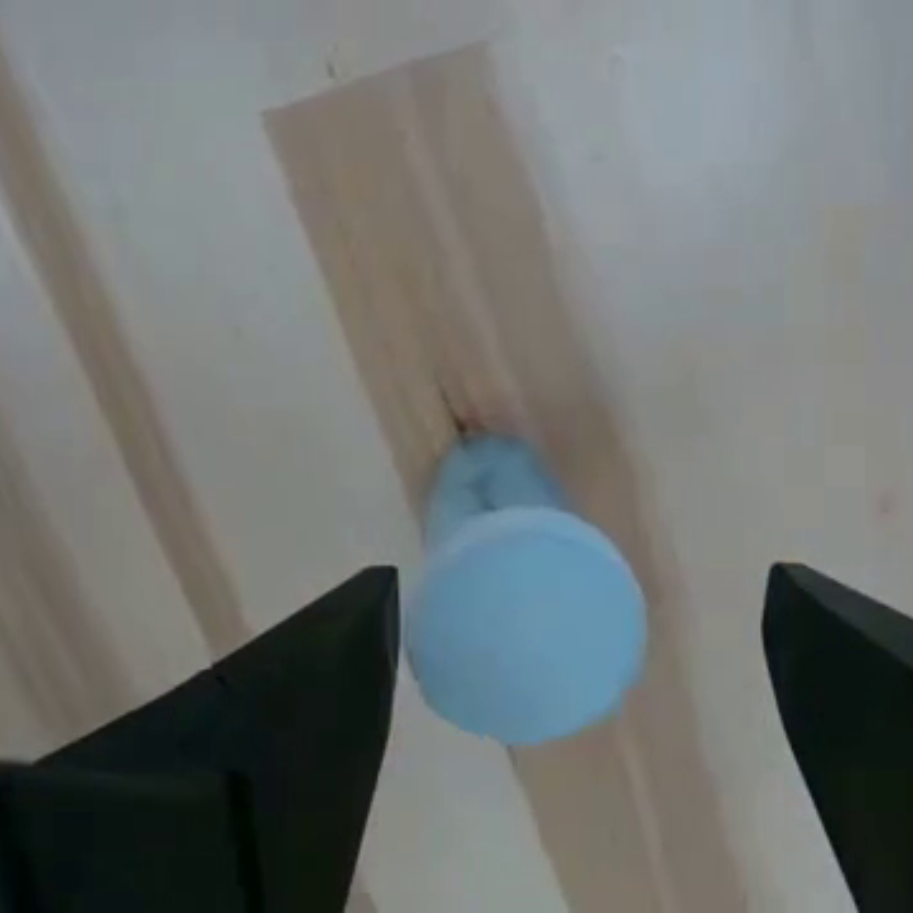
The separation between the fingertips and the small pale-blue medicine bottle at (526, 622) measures 2.1 centimeters.
